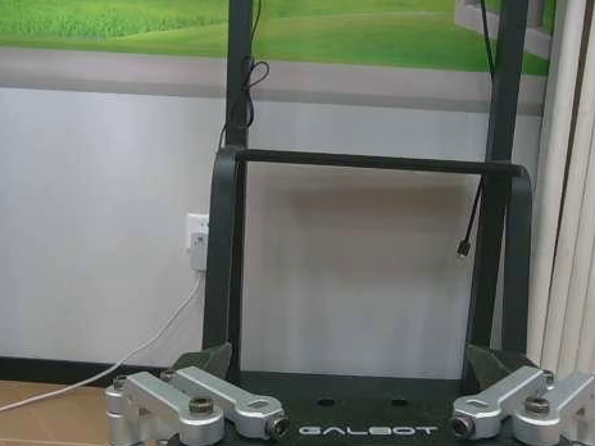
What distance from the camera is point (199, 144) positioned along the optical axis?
1.11m

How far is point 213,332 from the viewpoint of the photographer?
0.84 metres

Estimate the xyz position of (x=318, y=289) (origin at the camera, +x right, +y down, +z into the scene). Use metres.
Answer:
(0.048, 0.150, 1.136)

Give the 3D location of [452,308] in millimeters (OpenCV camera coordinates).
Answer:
(351, 194, 1119)

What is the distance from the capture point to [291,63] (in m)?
1.07

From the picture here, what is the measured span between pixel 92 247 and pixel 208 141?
14.25 inches

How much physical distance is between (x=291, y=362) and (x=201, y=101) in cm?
61.8

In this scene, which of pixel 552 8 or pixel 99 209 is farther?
pixel 99 209

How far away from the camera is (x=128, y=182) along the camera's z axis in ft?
3.72

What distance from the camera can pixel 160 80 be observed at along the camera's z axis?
1096 mm

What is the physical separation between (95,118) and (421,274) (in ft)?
2.60

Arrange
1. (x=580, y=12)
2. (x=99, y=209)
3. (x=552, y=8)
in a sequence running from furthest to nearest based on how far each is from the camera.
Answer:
(x=99, y=209), (x=552, y=8), (x=580, y=12)

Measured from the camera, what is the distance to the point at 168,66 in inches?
42.93

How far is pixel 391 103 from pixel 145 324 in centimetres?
74.9

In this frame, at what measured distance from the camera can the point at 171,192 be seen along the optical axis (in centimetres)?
112.9

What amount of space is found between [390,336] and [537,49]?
699mm

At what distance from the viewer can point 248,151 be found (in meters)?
0.81

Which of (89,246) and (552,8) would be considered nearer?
(552,8)

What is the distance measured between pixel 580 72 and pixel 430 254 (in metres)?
0.47

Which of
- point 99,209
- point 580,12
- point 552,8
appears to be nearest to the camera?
point 580,12

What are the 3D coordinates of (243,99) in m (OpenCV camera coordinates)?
(-0.101, -0.230, 0.949)

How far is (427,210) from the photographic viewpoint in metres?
1.09
